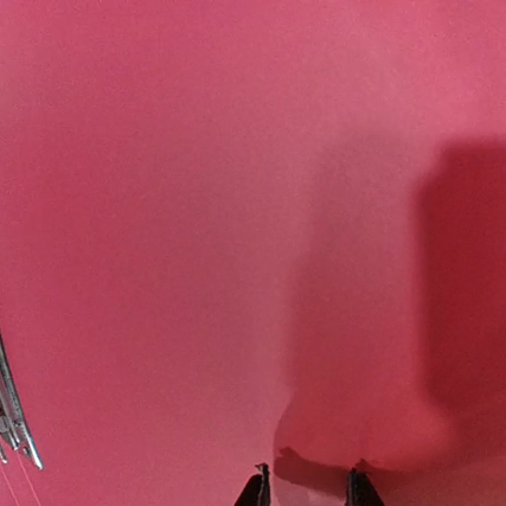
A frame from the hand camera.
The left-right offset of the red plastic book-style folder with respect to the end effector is 0.4 cm to the left.
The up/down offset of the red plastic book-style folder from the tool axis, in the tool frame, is 5.9 cm up.
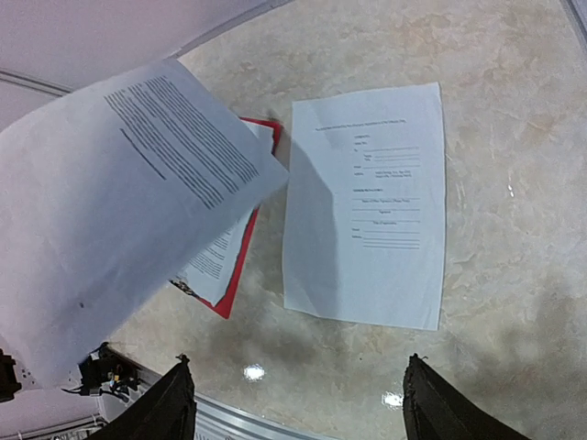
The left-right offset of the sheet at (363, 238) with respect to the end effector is 8.3 cm to the right.
